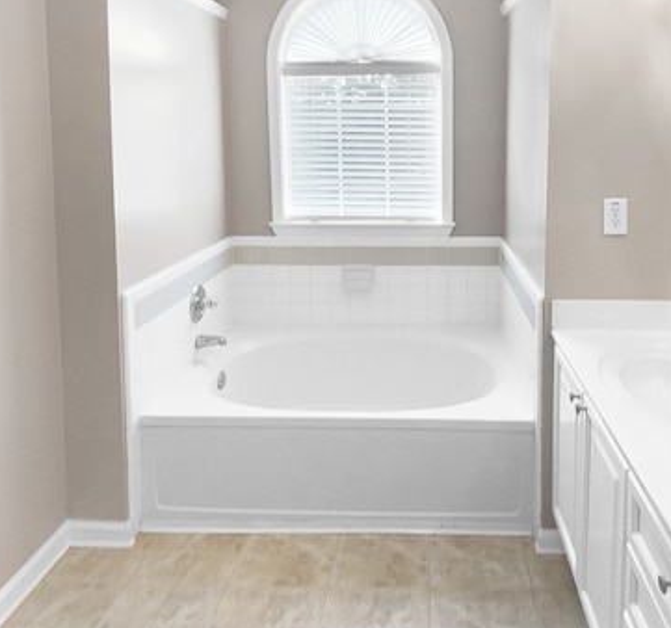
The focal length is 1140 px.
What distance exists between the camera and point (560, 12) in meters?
3.58

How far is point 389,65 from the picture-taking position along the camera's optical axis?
18.1 ft

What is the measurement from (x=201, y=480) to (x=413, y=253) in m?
1.93

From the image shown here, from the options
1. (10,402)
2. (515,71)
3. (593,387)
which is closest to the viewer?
(593,387)

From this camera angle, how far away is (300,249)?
18.5ft

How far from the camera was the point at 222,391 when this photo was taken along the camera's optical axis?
4758 mm

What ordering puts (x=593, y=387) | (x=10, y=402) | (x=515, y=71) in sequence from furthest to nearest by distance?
(x=515, y=71), (x=10, y=402), (x=593, y=387)

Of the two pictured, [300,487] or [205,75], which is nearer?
[300,487]

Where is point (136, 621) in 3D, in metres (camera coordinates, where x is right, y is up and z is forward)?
(-0.59, -0.91, 3.36)

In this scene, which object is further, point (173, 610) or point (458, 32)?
point (458, 32)

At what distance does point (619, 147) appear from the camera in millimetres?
3623

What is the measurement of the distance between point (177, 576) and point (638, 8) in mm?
2306

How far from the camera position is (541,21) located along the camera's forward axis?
3846 millimetres

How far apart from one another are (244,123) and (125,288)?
1.85m

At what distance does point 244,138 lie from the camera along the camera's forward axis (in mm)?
5586

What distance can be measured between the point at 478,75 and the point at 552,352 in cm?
208

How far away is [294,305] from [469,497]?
6.28 ft

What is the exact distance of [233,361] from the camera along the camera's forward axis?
4999mm

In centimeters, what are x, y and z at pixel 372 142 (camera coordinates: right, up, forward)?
(18, 83, 560)

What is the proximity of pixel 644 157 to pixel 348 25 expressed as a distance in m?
2.28

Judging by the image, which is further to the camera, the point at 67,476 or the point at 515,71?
the point at 515,71

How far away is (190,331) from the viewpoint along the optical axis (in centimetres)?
478

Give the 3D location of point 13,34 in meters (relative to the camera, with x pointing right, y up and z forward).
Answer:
(-0.95, 0.83, 3.50)
